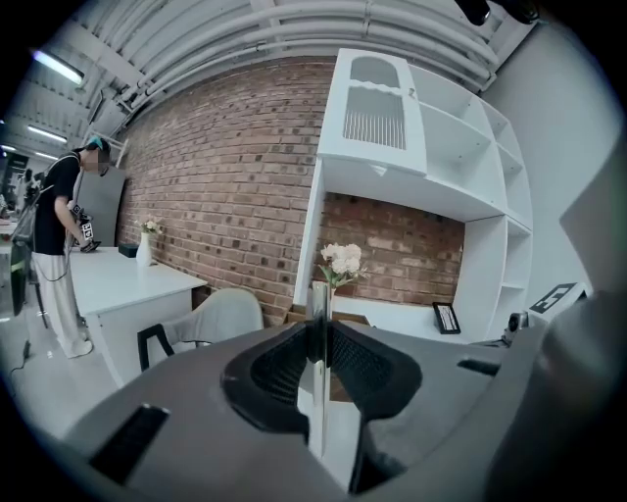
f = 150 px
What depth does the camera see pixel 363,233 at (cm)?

65.0 centimeters

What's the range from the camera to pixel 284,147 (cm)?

67.8 centimeters

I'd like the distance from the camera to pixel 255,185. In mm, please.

695 millimeters

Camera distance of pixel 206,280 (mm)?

732 millimeters

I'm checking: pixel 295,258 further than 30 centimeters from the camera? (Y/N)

Y

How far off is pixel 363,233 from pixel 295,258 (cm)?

33.4 centimeters

